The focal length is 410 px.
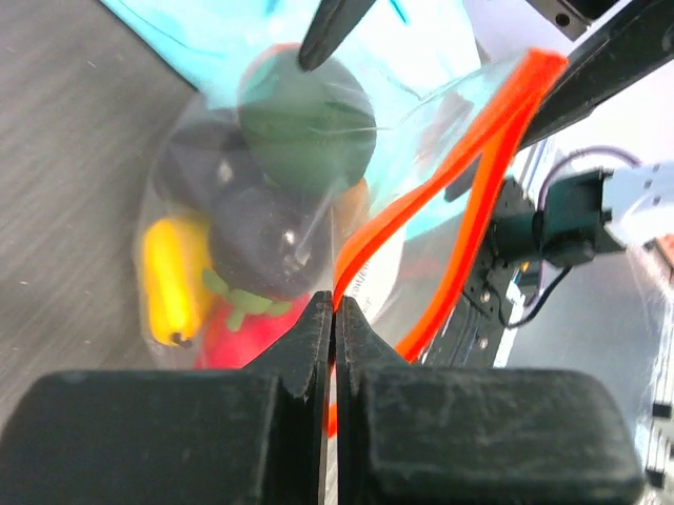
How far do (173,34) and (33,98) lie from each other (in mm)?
114

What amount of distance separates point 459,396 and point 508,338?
527mm

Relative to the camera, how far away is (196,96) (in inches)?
13.31

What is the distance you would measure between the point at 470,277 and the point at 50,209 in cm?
40.8

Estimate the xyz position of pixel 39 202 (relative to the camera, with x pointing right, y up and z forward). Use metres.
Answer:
(-0.195, 0.034, 0.267)

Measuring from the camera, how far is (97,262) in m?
0.281

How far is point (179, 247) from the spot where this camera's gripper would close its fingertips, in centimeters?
14.4

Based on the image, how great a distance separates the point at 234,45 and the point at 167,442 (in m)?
0.390

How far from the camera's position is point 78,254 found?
27.5 cm

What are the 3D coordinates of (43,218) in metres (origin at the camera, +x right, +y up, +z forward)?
(-0.193, 0.024, 0.268)

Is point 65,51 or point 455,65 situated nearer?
point 65,51

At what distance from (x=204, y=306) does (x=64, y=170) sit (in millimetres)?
142

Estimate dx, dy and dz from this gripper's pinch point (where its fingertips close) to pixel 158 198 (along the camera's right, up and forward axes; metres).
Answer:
(-0.128, 0.058, 0.150)

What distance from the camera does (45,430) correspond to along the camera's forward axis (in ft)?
0.102

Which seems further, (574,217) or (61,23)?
(574,217)

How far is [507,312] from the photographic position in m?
0.513

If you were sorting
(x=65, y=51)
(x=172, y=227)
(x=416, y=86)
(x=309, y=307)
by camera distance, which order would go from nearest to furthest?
1. (x=309, y=307)
2. (x=172, y=227)
3. (x=65, y=51)
4. (x=416, y=86)

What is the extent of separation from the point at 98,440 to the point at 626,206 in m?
0.451

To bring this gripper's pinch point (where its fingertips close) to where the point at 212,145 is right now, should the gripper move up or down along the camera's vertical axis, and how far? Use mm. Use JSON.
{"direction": "up", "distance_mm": 101}

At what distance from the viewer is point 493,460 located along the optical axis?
0.030 metres

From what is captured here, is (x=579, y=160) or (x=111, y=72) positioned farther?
(x=579, y=160)

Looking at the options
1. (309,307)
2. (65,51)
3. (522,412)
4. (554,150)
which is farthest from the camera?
(554,150)

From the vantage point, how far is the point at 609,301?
2.227 feet

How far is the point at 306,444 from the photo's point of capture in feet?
0.182

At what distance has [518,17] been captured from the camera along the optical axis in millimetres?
595

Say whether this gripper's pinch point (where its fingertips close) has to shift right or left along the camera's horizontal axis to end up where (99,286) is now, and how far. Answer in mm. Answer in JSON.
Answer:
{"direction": "left", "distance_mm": 160}

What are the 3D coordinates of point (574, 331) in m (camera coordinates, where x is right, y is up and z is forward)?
(0.350, -0.115, 0.604)
